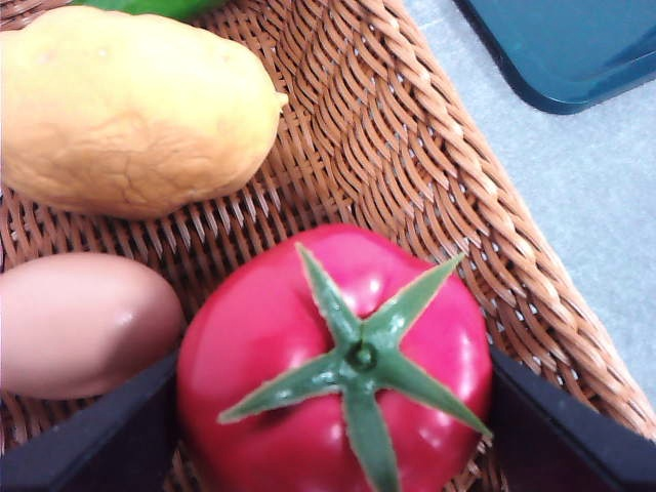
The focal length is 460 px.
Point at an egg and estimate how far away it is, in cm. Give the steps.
Location: (72, 323)
Opposite edges: (92, 253), (92, 396)
Size in the image = 396 - 253 = 143 px
Actual size: about 4.3 cm
Depth = focal length * actual size / size in the image = 460 * 4.3 / 143 = 13.8 cm
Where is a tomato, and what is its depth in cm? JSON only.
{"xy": [338, 370], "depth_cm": 10.1}
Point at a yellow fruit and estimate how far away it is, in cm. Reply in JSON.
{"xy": [124, 108], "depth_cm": 13.3}
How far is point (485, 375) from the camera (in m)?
0.106
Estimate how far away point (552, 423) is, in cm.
8.4
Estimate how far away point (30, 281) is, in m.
0.134
